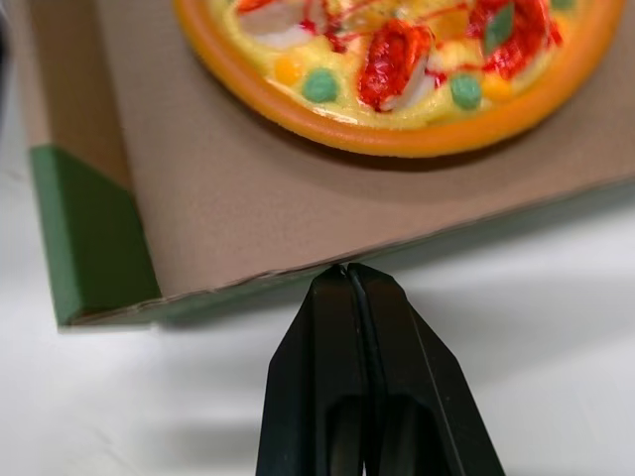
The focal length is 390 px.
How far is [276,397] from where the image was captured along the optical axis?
61mm

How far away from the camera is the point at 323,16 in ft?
0.443

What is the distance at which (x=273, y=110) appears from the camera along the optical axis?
0.132m

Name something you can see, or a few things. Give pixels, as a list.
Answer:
- box (94, 239)

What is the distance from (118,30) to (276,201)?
102mm

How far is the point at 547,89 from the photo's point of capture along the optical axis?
0.431ft

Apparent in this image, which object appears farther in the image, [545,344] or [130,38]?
[130,38]

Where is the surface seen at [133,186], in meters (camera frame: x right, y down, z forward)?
(-0.068, -0.019, 0.142)

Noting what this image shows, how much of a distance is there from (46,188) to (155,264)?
0.046m

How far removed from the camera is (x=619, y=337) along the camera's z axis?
4.84 inches

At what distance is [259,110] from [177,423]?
0.353 ft

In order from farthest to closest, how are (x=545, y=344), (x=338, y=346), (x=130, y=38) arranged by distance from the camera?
(x=130, y=38) > (x=545, y=344) > (x=338, y=346)

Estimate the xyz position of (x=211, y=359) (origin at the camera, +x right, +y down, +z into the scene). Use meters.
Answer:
(-0.036, 0.040, 0.130)

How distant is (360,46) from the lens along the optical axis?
130 mm

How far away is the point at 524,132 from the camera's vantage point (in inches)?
5.60

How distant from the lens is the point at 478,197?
0.135 m

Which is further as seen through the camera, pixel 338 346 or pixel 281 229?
pixel 281 229

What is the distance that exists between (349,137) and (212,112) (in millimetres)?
58
